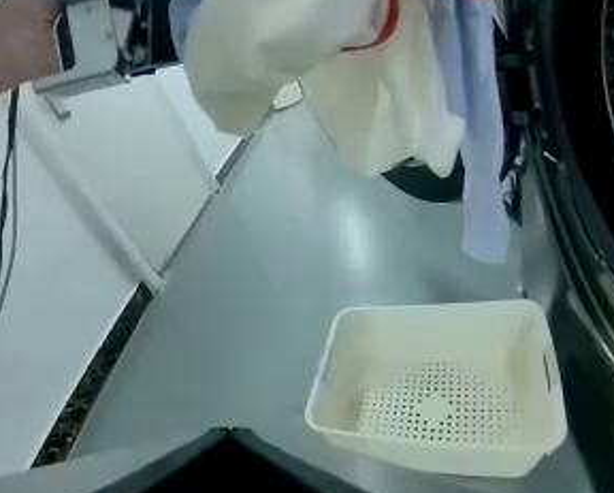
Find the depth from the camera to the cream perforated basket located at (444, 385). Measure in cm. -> about 57.5 cm
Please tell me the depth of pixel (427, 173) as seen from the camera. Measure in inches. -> about 25.1 in
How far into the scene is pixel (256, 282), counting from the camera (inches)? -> about 43.4 in
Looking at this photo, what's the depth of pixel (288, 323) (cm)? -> about 89.0 cm
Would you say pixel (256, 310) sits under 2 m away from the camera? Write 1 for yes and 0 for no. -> 1
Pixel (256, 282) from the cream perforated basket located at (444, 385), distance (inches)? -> about 27.6 in
